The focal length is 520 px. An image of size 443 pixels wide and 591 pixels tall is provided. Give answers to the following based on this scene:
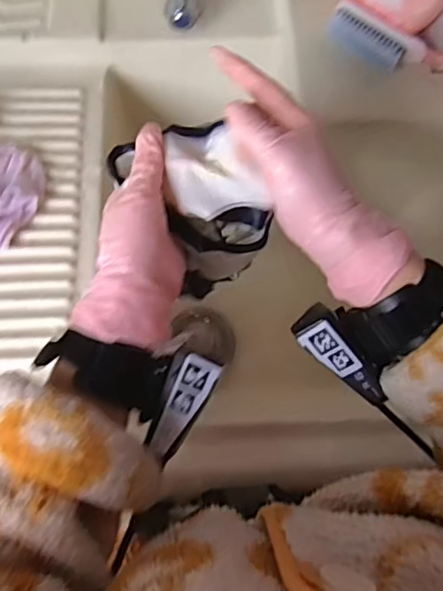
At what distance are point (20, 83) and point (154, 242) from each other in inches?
12.78

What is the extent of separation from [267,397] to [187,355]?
25.6 centimetres

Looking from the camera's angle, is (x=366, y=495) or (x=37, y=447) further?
(x=366, y=495)

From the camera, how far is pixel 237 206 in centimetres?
35.1

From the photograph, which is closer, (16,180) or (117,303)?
(117,303)

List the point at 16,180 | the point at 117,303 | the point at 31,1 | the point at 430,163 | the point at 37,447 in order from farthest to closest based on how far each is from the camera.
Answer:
the point at 430,163
the point at 31,1
the point at 16,180
the point at 117,303
the point at 37,447

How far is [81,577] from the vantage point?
280mm

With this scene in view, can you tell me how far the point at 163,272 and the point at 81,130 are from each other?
0.273 metres

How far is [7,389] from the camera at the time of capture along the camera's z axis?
29.5cm

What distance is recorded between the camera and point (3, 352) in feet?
1.515

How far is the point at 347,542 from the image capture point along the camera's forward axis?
0.869 ft

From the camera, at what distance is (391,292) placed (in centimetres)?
32.8

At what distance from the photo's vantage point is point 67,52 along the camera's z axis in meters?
0.529

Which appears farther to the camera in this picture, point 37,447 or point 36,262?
point 36,262

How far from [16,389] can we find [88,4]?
450 mm

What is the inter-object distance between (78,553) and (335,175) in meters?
0.254

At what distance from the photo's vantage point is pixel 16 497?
0.274m

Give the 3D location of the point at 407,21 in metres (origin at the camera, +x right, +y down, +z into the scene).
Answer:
(0.181, -0.270, 0.496)

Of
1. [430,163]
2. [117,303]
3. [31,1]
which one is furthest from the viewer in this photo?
[430,163]

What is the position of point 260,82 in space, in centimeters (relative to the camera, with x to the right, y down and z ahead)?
(2.6, -14.5, 33.9)

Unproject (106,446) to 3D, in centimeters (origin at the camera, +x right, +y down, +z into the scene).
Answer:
(-6.3, 7.9, 28.5)

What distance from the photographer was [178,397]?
0.328m
